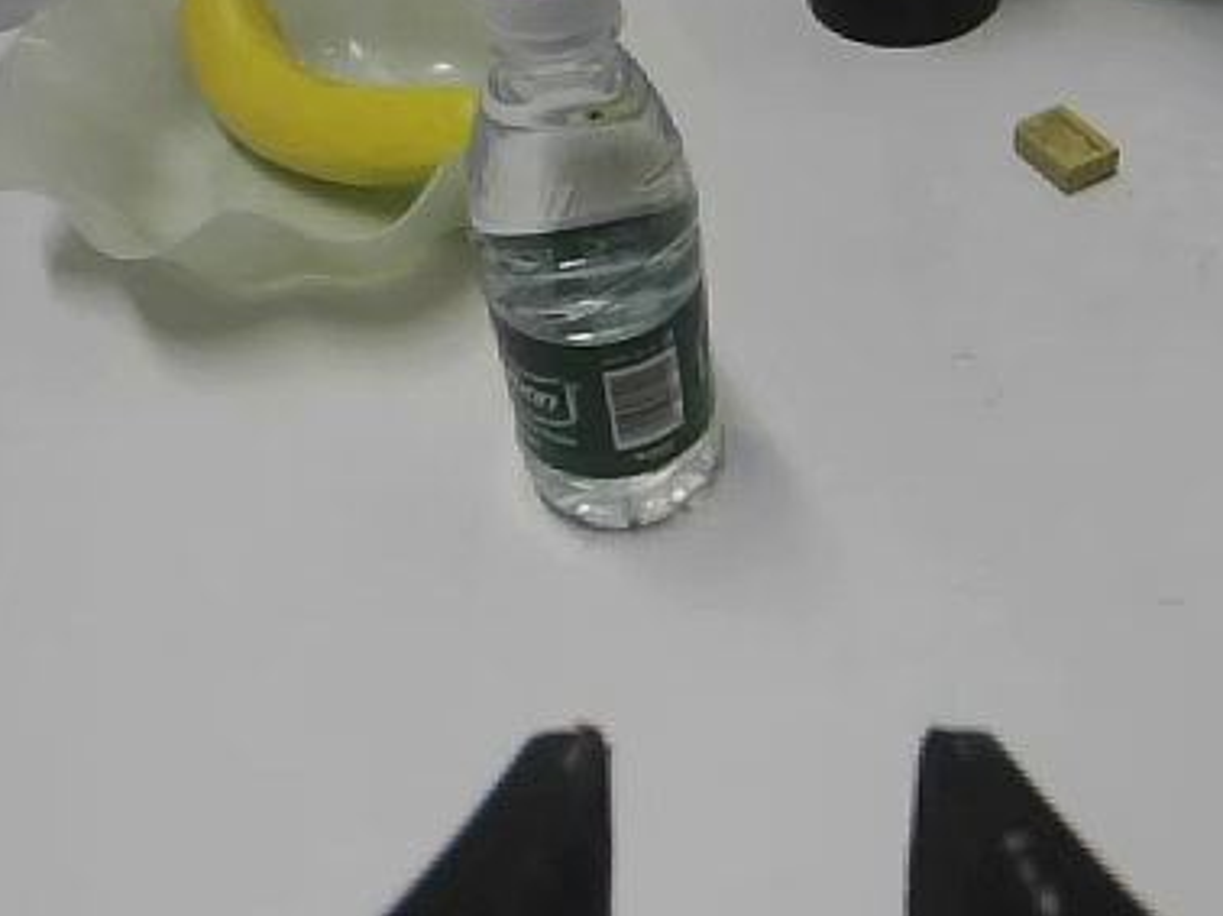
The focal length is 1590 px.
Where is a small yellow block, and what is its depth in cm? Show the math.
Pixel: (1053, 137)
Opposite edges: (1026, 116), (1104, 179)
Apparent span = √((1104 − 1026)² + (179 − 116)²) = 100 px
Real span ≈ 3.6 cm
Depth = focal length × real span ÷ apparent span = 1590 × 3.6 ÷ 100 = 57.2 cm
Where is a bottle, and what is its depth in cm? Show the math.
Pixel: (577, 169)
Opposite edges: (478, 246), (697, 202)
Apparent span = √((697 − 478)² + (246 − 202)²) = 223 px
Real span ≈ 5.5 cm
Depth = focal length × real span ÷ apparent span = 1590 × 5.5 ÷ 223 = 39.2 cm
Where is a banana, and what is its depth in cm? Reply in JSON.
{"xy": [347, 134], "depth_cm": 53.7}
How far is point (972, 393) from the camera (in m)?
0.483
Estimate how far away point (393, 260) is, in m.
0.516
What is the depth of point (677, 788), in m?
0.397
